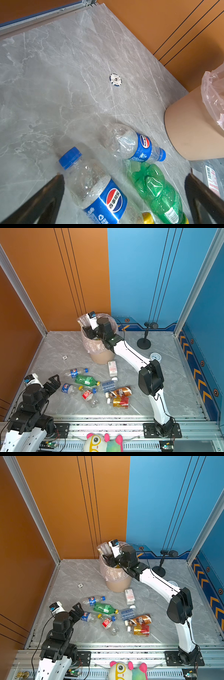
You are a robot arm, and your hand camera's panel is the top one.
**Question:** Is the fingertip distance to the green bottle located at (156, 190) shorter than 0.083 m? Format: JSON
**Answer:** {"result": false}

